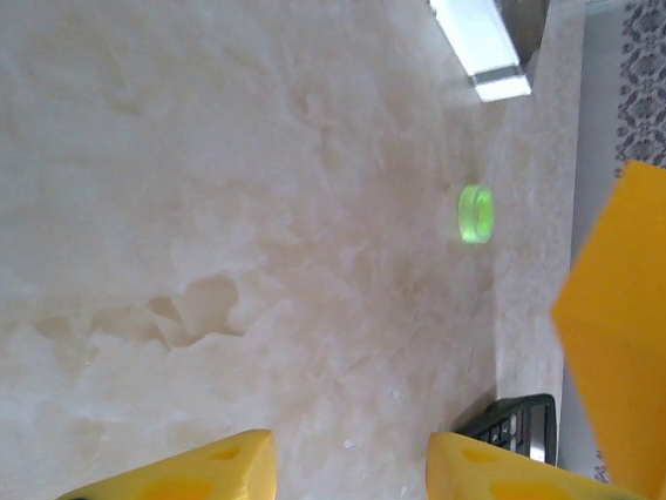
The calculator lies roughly 15 inches from the fingertips.
